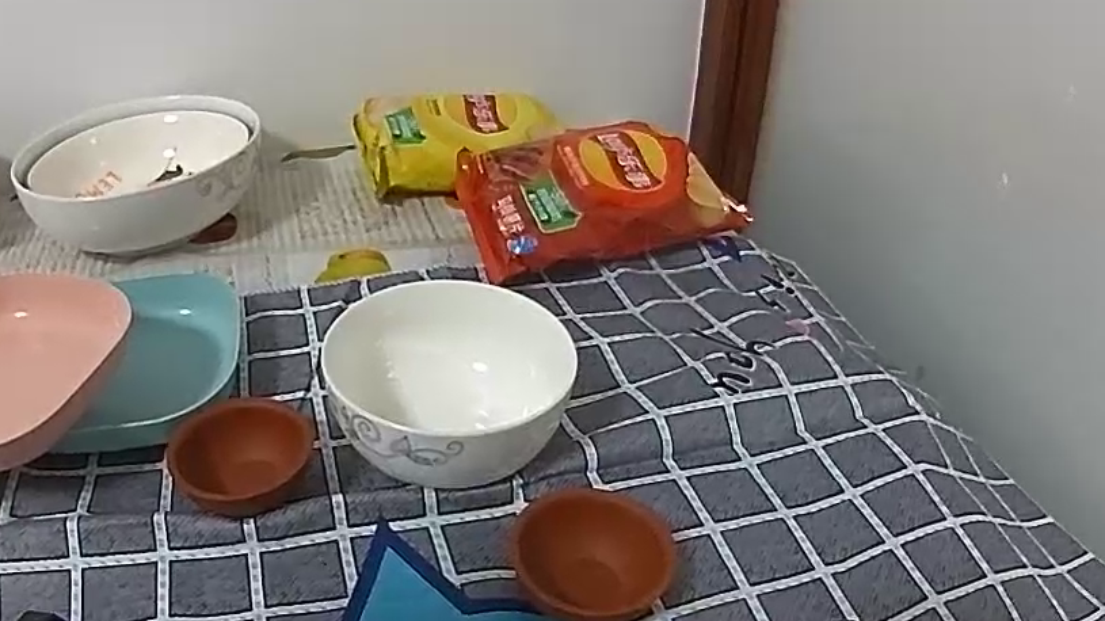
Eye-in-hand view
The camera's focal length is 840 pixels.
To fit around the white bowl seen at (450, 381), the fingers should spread 12 centimetres.
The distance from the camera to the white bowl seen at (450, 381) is 44 centimetres.
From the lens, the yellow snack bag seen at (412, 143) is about 62 centimetres away.
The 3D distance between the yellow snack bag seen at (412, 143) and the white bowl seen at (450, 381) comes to 25 centimetres.
